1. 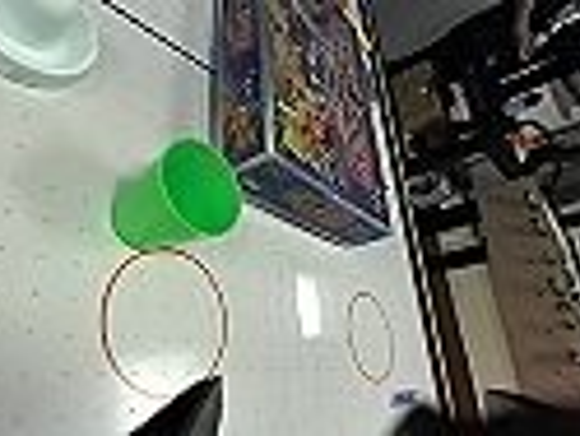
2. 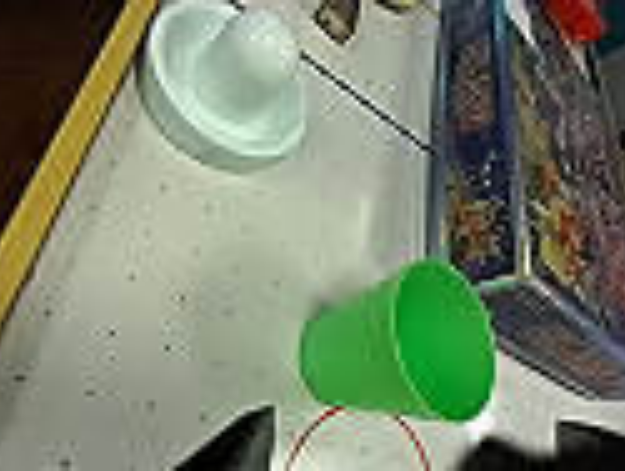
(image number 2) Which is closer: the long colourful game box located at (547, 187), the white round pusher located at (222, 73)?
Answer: white round pusher
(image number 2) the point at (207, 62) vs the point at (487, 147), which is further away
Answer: point at (487, 147)
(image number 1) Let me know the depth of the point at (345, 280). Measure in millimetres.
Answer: 594
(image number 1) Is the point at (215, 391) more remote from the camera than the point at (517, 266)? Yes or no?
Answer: no
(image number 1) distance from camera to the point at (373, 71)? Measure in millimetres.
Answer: 952
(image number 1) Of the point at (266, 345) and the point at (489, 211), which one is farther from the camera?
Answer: point at (489, 211)
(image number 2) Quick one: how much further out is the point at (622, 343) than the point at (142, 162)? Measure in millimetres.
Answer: 114
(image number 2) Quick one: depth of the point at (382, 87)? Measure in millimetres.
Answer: 396
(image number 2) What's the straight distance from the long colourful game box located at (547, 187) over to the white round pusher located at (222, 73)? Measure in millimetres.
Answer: 265
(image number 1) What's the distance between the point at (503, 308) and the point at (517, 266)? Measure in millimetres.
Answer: 208
